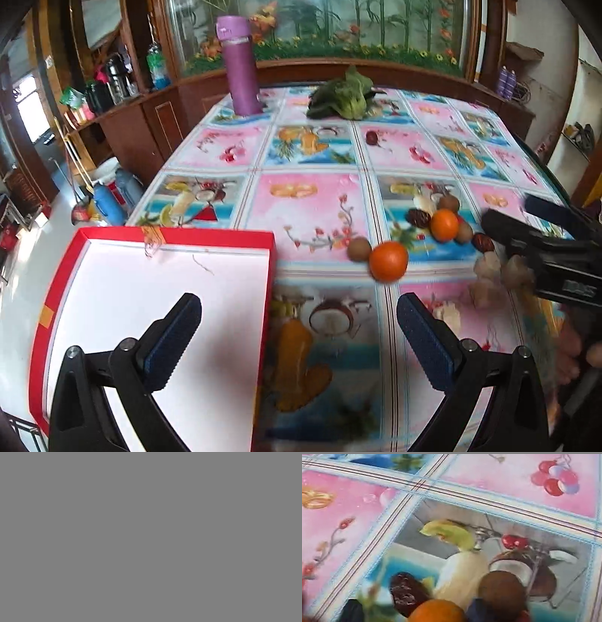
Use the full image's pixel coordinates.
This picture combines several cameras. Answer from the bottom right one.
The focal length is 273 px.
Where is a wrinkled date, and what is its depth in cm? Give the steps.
Position in the image: (406, 592)
Endpoints: (392, 602), (419, 580)
Apparent size = √((419 - 392)² + (602 - 580)²) = 35 px
True size ≈ 1.8 cm
Depth = focal length · true size / apparent size = 273 · 1.8 / 35 = 14.0 cm
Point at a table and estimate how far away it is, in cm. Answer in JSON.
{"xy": [574, 466], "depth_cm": 19.7}
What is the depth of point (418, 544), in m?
0.174
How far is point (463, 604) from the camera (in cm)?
14.1
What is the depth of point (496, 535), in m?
0.166
